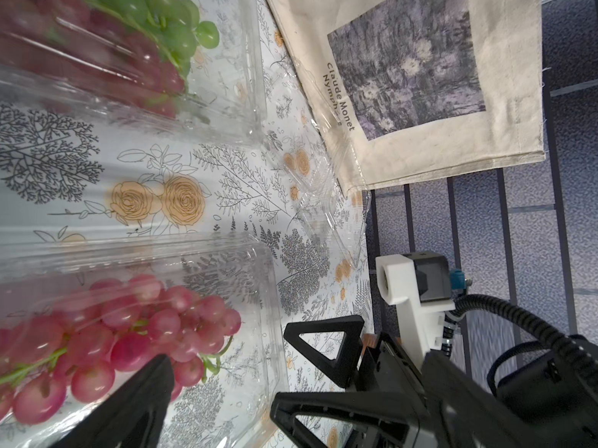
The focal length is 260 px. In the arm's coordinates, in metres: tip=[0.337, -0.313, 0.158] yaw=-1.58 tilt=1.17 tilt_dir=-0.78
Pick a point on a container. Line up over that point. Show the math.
Container: at (14, 302)
Where the gripper would land: (113, 332)
Error right in the image ~ -0.048 m
Error up in the image ~ 0.020 m
Image right, in the arm's axes = (cos(yaw), sin(yaw)) = (cos(-1.58), sin(-1.58)) = (-0.009, -1.000)
Image up, in the arm's axes = (-sin(yaw), cos(yaw)) = (1.000, -0.009)
Move = error right * image right + error up * image up = -0.048 * (-0.009, -1.000) + 0.020 * (1.000, -0.009) = (0.020, 0.048) m
Target = tip + move = (0.337, -0.313) + (0.020, 0.048) = (0.357, -0.265) m
Length of the move = sqrt(0.020**2 + 0.048**2) = 0.052 m
Already lined up (within 0.02 m)? 0.052 >= 0.02, so no
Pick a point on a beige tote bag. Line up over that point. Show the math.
Beige tote bag: at (418, 67)
Where the gripper would land: (113, 332)
Error right in the image ~ 0.222 m
Error up in the image ~ 0.277 m
Image right, in the arm's axes = (cos(yaw), sin(yaw)) = (cos(-1.58), sin(-1.58)) = (-0.009, -1.000)
Image up, in the arm's axes = (-sin(yaw), cos(yaw)) = (1.000, -0.009)
Move = error right * image right + error up * image up = 0.222 * (-0.009, -1.000) + 0.277 * (1.000, -0.009) = (0.275, -0.224) m
Target = tip + move = (0.337, -0.313) + (0.275, -0.224) = (0.612, -0.537) m
Length of the move = sqrt(0.275**2 + (-0.224)**2) = 0.355 m
Already lined up (within 0.02 m)? 0.355 >= 0.02, so no
